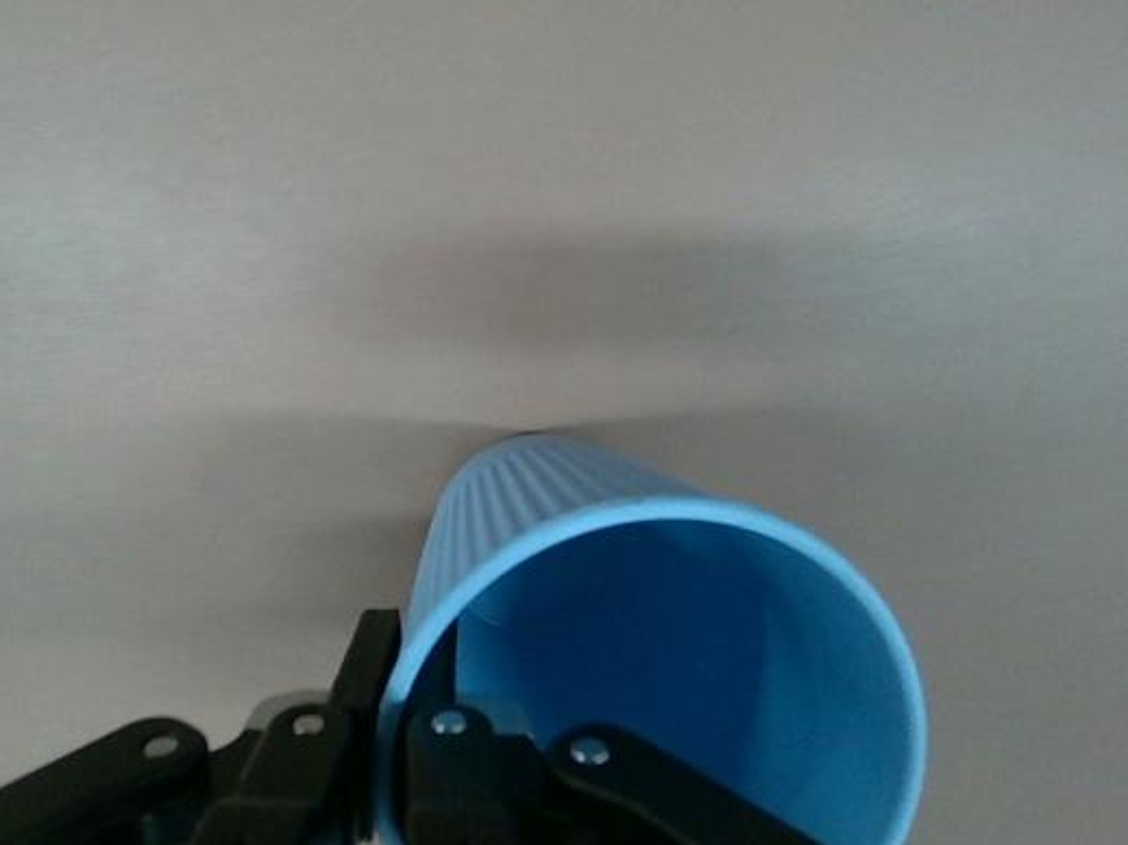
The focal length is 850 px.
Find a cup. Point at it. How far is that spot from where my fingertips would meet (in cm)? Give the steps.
Where the fingertips would meet: at (402, 694), depth ≈ 16.4 cm
Cup: at (663, 610), depth ≈ 20.3 cm
Forward = object depth - fingertip depth = 20.3 - 16.4 = 3.9 cm
Right of the fingertips ≈ 6.0 cm
Down from the fingertips ≈ -0.5 cm
Straight-line distance = sqrt(forward^2 + right^2 + down^2) = sqrt(3.9^2 + 6.0^2 + (-0.5)^2) = 7.2 cm
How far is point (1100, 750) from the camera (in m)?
0.238
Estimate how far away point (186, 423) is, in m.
0.215
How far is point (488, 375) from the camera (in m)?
0.217
